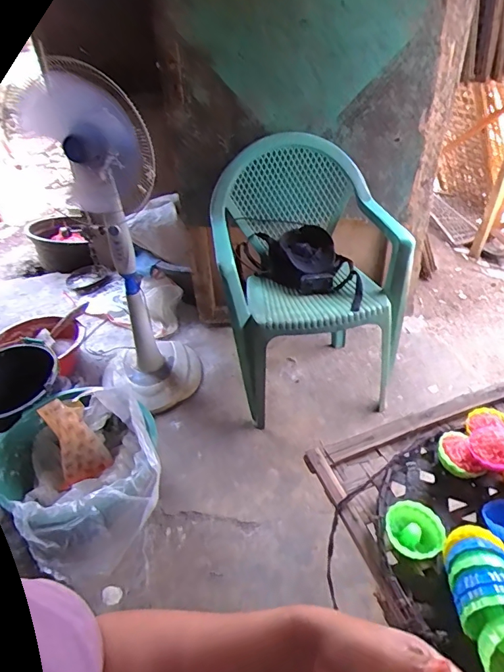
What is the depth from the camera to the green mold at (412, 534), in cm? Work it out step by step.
Edges: (385, 530), (445, 530)
True span parallel to the image plane: about 6.6 cm
Apparent span = 445 - 385 = 60 px
Focal length: about 450 px
Depth = focal length * true span / apparent span = 450 * 6.6 / 60 = 49.5 cm
